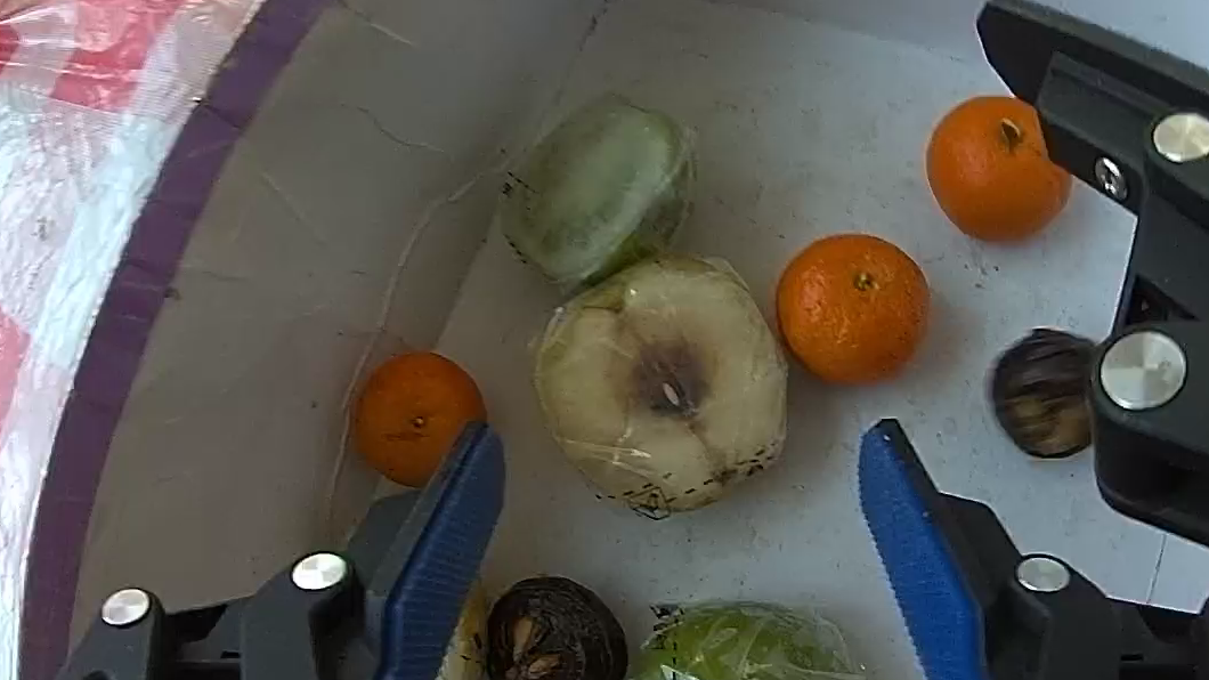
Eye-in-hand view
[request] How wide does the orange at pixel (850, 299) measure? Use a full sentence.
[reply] To grasp the orange at pixel (850, 299), the gripper must open about 4.0 cm.
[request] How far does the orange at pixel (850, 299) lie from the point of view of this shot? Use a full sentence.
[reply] The range from the camera to the orange at pixel (850, 299) is 17.3 cm.
